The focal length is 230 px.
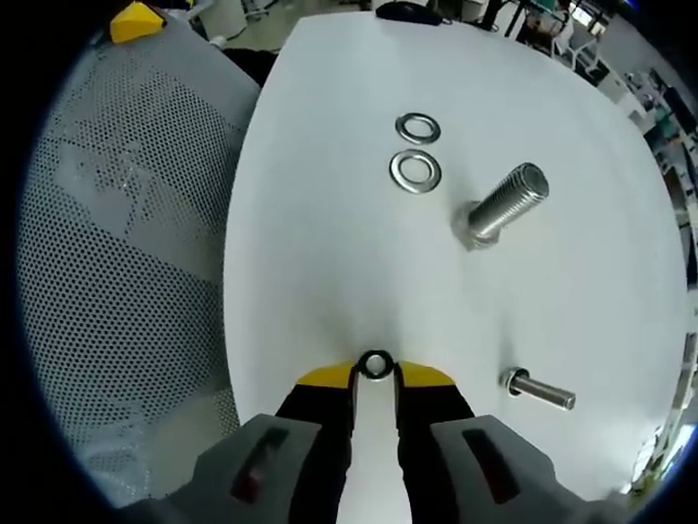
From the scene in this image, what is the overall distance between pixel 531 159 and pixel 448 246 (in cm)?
13.1

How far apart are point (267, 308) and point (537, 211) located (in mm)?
209

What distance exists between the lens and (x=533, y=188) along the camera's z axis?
0.075 meters

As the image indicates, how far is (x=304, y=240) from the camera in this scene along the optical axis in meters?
0.138

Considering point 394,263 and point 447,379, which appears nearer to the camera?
point 447,379

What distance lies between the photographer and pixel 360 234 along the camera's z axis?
139mm

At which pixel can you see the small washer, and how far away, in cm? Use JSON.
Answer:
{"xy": [376, 366], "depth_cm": 12.2}

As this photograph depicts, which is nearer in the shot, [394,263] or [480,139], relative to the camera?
[394,263]

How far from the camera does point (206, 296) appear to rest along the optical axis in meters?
0.146

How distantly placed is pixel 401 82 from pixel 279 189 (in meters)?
0.157

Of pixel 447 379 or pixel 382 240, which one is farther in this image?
pixel 382 240

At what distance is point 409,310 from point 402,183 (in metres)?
0.081

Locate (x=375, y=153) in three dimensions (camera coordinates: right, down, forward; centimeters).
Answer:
(0.7, -7.7, 15.1)

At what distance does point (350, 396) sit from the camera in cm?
7.5

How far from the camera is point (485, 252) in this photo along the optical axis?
0.137 metres

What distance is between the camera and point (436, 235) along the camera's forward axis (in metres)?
0.139

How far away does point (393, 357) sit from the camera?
0.407ft

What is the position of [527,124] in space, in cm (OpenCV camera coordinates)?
(17.0, -14.4, 16.6)
